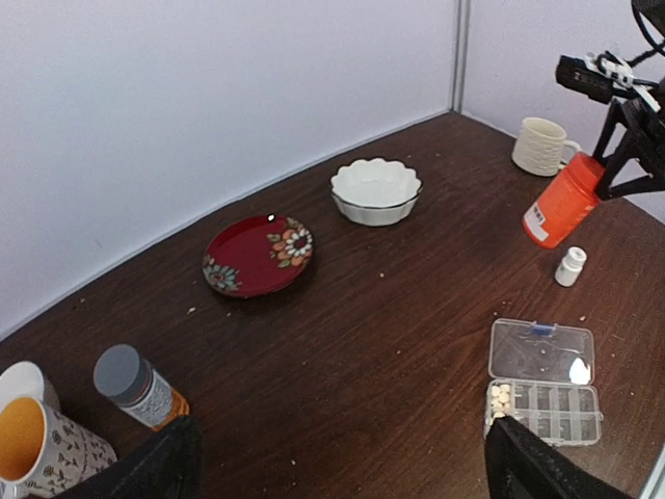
Operator: Does the left side of the frame lie nearer to the pill box lid than the right side does?
Robot: no
Operator: Which way does the pill box lid travel if it's shoved inward, toward the photo's middle, right or left?
Robot: left
